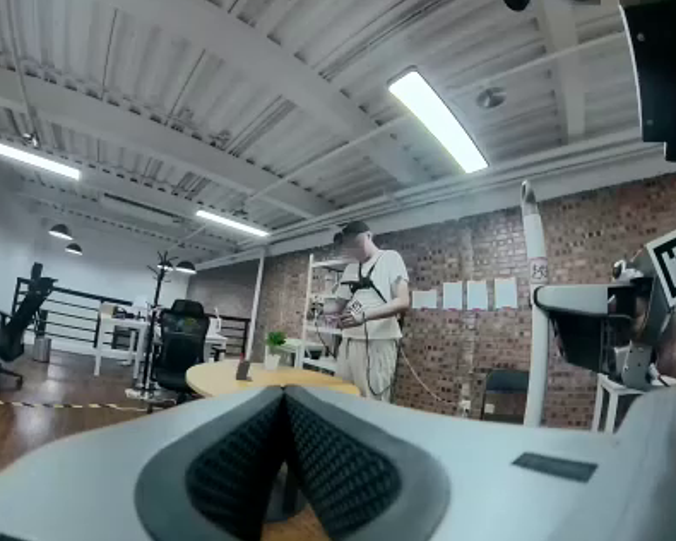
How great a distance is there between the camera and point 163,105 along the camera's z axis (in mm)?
2183

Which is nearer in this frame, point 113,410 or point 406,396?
point 113,410

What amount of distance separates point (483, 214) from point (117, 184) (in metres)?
6.15

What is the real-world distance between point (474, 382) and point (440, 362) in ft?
1.61

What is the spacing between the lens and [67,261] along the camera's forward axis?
13.302 ft

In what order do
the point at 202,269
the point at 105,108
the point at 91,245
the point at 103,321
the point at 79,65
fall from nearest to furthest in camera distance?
the point at 79,65, the point at 105,108, the point at 103,321, the point at 91,245, the point at 202,269

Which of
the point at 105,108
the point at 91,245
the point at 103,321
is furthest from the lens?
the point at 91,245

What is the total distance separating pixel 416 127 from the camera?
2.71 m

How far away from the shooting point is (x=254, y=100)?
228.9cm

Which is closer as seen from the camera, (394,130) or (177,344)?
(177,344)

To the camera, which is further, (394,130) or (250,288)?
(250,288)

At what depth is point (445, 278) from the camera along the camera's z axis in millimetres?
3427

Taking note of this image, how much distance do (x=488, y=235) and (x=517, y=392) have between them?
187.3 centimetres

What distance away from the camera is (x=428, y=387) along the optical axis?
328.3cm

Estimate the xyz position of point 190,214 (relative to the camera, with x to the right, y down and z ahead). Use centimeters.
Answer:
(-311.3, -118.0, 487.1)

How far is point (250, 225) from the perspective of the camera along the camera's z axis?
171.47 inches

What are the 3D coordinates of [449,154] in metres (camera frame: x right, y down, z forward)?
(1.489, -1.472, 3.158)

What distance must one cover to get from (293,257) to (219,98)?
3.63m

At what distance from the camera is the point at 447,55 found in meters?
1.78

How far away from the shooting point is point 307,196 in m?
4.22

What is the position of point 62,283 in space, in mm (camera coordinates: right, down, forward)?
(-6245, 425, 3971)

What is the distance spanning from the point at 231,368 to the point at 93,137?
3.95 meters

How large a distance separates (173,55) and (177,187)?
3060 mm
